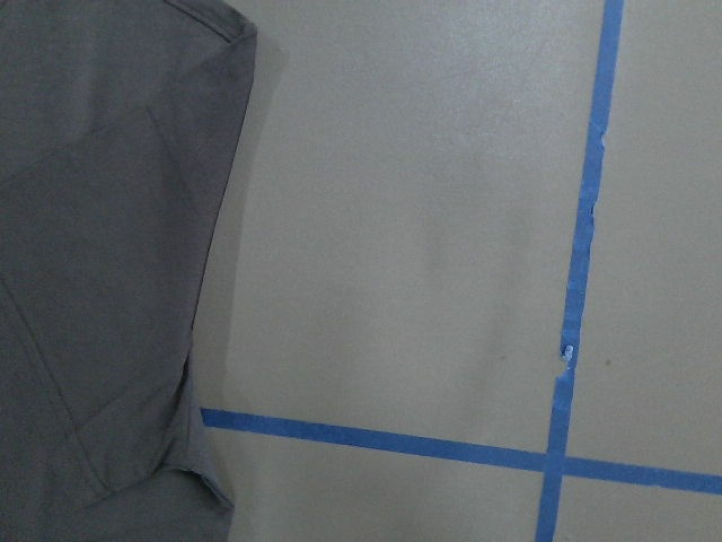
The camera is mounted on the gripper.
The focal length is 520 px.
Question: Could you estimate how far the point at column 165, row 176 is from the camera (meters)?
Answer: Maybe 0.281 m.

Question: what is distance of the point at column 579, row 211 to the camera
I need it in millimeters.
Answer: I'd say 275 mm.

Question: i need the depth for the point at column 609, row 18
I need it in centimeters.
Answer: Close to 27.7 cm.

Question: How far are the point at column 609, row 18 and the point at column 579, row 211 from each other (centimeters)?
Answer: Somewhere around 10.4 cm.

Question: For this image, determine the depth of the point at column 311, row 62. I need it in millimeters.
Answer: 282 mm, roughly.

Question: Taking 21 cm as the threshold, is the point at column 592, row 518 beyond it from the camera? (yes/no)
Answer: Yes.

